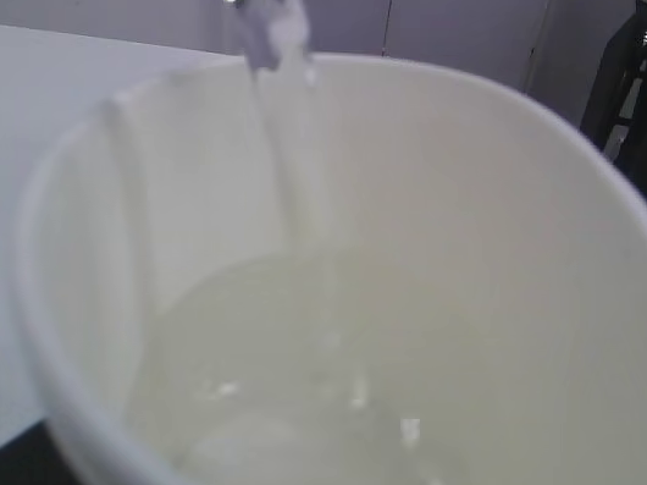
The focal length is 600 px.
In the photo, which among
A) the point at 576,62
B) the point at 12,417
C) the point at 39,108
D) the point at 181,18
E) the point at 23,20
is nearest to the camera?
the point at 12,417

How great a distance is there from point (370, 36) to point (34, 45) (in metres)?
0.960

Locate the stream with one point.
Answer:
(292,150)

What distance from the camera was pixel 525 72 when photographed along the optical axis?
4.662 feet

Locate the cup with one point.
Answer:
(596, 335)

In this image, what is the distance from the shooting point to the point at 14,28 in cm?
60.6

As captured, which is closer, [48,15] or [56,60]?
[56,60]

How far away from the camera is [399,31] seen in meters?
1.391

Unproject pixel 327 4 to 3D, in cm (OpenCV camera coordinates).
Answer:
(1.0, -54.3, 134.4)

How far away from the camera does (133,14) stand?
0.844m

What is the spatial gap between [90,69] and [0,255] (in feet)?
0.896

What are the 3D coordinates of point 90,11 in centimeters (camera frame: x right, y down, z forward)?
(-30.4, -30.2, 76.4)

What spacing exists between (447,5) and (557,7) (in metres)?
0.235

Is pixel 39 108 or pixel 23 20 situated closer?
pixel 39 108

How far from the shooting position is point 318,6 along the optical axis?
1344mm

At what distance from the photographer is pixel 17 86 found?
1.622 feet

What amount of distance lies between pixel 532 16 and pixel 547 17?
3.2cm

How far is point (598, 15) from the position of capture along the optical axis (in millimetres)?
1308

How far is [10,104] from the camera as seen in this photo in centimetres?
46.6
